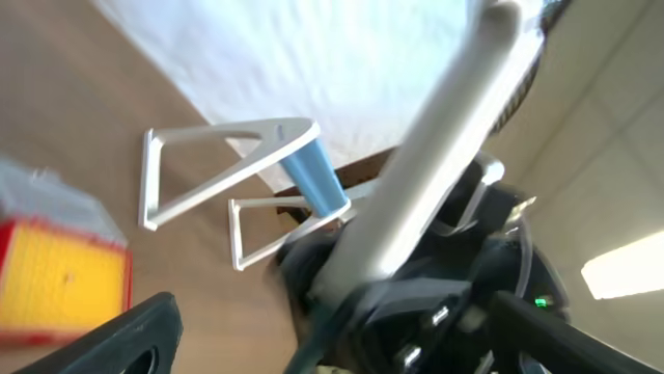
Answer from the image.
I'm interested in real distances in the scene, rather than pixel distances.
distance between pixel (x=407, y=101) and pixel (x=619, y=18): 59.0 inches
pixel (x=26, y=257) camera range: 9.9 inches
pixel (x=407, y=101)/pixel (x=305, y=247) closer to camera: Pixel (x=305, y=247)
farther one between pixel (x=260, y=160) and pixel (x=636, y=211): Pixel (x=636, y=211)
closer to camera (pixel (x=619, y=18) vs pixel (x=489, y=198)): Pixel (x=489, y=198)
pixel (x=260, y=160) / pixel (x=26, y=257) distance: 10.8 inches
